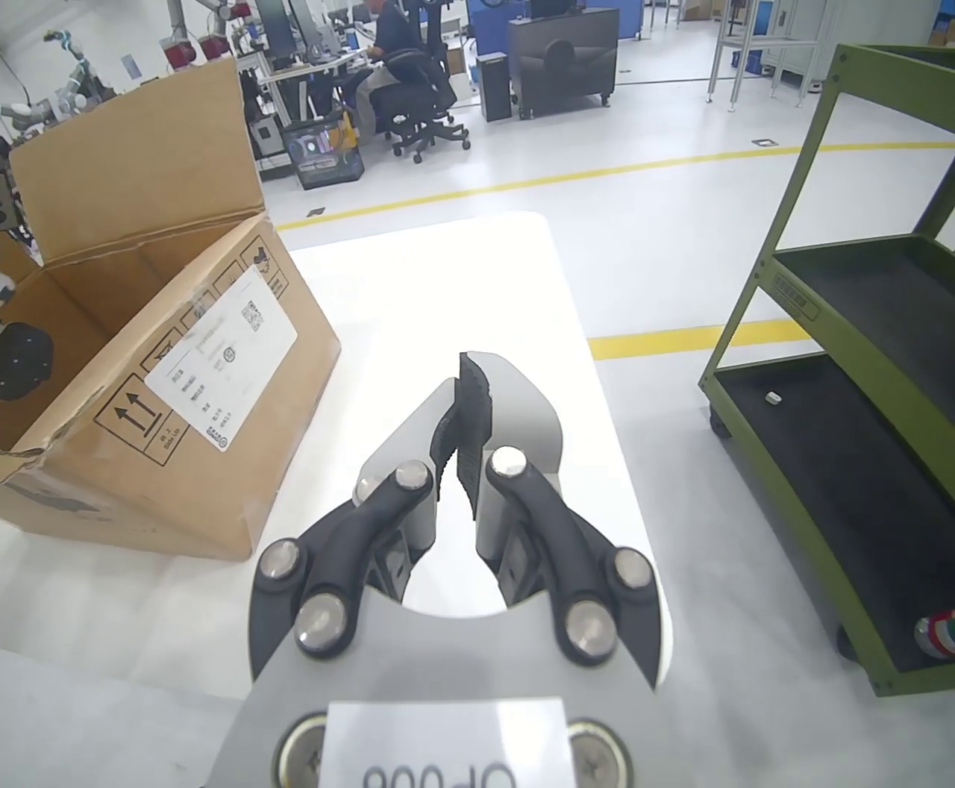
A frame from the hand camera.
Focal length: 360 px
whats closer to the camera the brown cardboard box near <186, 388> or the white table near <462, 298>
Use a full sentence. Comparing the brown cardboard box near <186, 388> with the white table near <462, 298>, the nearer to the camera is the brown cardboard box.
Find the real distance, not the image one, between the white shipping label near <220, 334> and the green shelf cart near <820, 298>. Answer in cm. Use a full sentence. The straight-line distance between the white shipping label near <220, 334> and the green shelf cart near <820, 298> is 77.6 cm.
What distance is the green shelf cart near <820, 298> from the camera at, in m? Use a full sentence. The green shelf cart near <820, 298> is at a depth of 0.511 m.
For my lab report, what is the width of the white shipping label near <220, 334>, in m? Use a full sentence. The true width of the white shipping label near <220, 334> is 0.070 m.
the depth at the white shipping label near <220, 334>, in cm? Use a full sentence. From the lens, the white shipping label near <220, 334> is about 24.8 cm away.
